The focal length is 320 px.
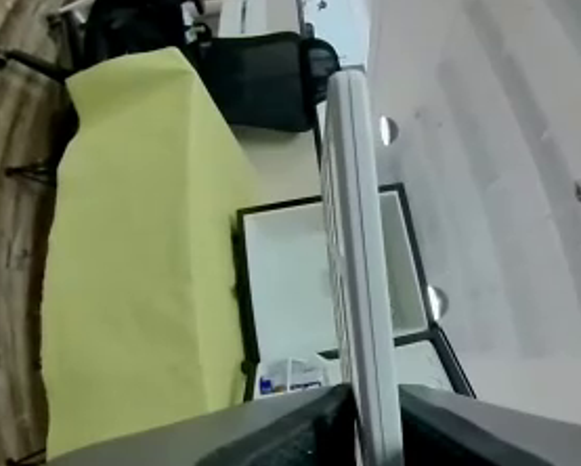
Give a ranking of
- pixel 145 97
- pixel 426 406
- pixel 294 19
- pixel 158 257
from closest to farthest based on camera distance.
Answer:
pixel 426 406, pixel 158 257, pixel 145 97, pixel 294 19

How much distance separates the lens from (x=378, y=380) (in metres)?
0.079

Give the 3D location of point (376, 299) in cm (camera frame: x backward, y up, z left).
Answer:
(-8.1, -1.8, -2.2)

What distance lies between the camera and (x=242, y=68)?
1.232 metres

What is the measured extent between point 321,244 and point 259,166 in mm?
499

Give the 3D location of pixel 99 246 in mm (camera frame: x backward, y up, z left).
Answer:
(-675, -29, 418)

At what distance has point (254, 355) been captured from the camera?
2.528 ft

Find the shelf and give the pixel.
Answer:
(351, 263)

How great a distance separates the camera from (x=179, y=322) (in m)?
0.604

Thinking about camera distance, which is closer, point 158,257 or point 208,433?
point 208,433

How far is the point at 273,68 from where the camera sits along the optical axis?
4.170 ft

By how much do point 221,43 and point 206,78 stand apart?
188mm

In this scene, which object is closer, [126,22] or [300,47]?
[126,22]

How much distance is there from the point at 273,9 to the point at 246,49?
577 millimetres

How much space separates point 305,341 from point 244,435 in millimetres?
920

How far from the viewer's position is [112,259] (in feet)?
2.172

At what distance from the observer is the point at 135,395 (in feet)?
1.899

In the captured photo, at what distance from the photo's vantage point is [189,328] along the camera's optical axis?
0.598 meters
